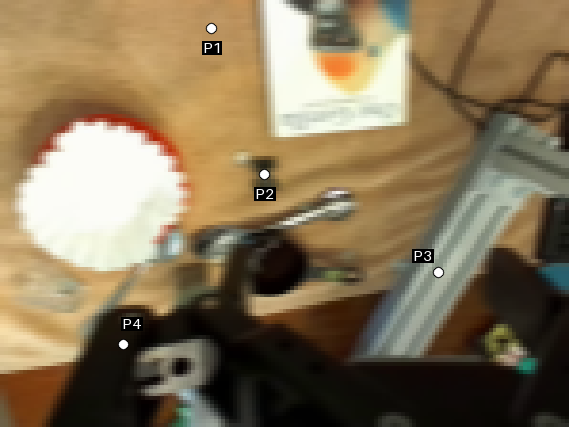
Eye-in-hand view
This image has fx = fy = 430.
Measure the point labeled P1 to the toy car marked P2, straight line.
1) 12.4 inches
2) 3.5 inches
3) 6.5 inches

3

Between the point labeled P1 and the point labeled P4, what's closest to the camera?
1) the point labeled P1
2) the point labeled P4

2

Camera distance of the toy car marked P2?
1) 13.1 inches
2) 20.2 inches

2

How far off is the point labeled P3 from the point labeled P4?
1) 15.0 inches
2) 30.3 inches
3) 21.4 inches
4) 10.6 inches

3

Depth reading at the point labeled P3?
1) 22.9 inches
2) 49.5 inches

1

